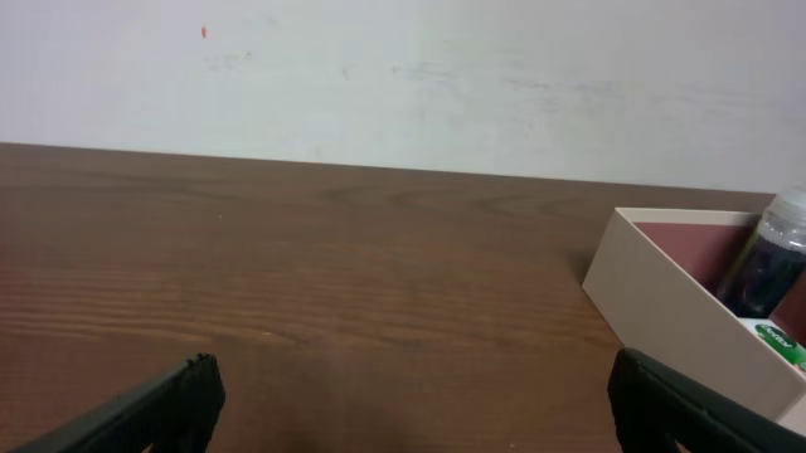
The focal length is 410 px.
> Report fingertip-to-bottle range. Answer in centimetres.
Around 40.5 centimeters to the bottle.
